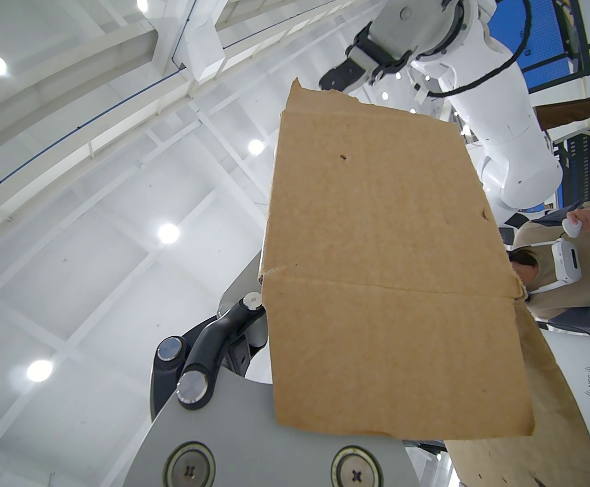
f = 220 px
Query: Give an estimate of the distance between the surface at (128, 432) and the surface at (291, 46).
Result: ~904 centimetres
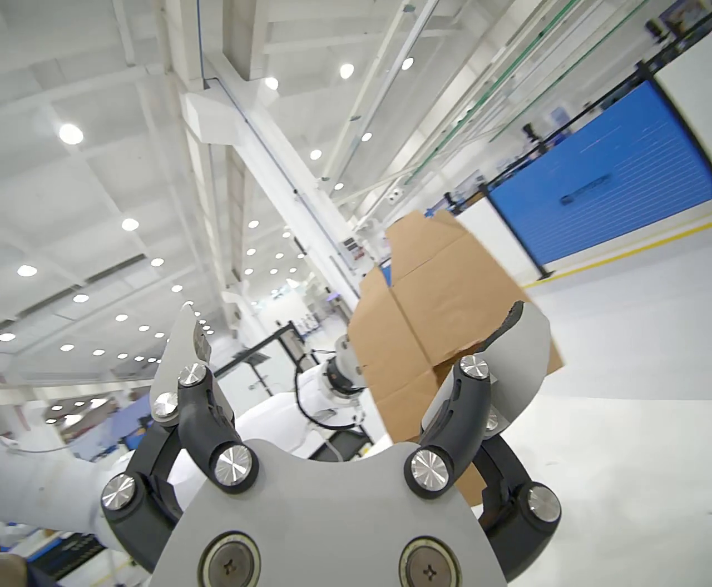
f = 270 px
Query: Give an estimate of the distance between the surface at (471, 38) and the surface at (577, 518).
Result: ~518 centimetres
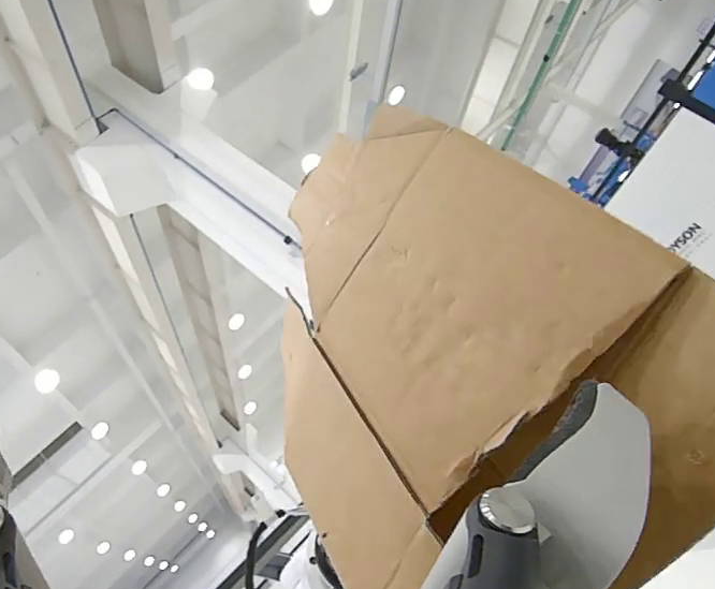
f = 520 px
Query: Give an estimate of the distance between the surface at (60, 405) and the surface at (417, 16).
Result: ~426 centimetres
